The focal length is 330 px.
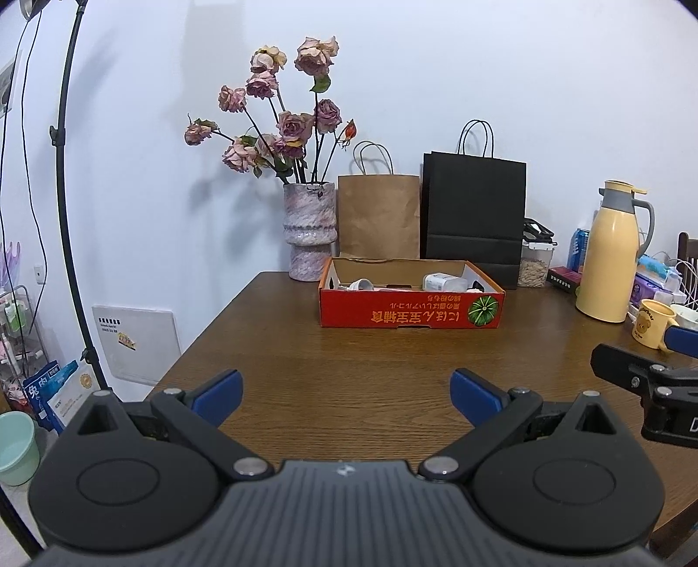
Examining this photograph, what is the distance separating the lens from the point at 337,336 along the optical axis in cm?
52.7

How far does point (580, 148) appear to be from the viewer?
2.397 ft

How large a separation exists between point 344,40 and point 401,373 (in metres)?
0.834

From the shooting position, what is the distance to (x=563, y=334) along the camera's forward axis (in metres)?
0.519

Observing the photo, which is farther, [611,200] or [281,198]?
[281,198]

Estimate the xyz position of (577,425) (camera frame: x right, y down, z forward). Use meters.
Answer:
(0.063, 0.037, 0.067)

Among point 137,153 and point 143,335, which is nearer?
point 137,153

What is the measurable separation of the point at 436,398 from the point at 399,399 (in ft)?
0.155

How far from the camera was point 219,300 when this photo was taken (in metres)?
0.961

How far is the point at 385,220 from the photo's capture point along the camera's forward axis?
0.783 metres

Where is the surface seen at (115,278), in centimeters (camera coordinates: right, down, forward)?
(-83.8, -4.6, 96.0)

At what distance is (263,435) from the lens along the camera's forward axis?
31.2 centimetres

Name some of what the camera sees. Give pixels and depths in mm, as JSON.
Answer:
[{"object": "brown wooden table", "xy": [349, 362], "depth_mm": 458}, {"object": "brown paper bag", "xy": [378, 215], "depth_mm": 784}, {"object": "red cardboard box", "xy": [410, 309], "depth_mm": 542}, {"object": "yellow thermos", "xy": [611, 253], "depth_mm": 524}, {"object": "black paper bag", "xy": [475, 214], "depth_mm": 722}]

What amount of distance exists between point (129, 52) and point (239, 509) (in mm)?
1282

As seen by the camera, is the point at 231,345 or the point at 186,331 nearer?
the point at 231,345

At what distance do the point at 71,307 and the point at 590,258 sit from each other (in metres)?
1.783

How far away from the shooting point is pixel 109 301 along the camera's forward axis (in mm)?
992

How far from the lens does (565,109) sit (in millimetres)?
696
